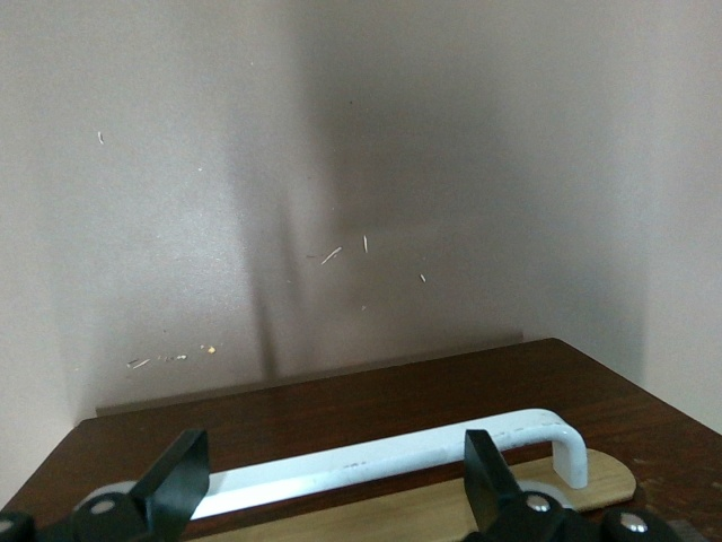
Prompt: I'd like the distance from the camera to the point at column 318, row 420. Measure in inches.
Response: Depth: 9.7in.

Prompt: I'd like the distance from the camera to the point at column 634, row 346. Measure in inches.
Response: Depth: 13.6in.

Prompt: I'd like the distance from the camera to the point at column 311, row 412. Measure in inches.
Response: Depth: 10.1in.

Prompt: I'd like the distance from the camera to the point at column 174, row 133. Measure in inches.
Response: Depth: 10.1in.

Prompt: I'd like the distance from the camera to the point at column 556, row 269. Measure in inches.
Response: Depth: 12.6in.

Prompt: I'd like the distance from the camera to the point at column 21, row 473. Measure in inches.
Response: Depth: 11.2in.

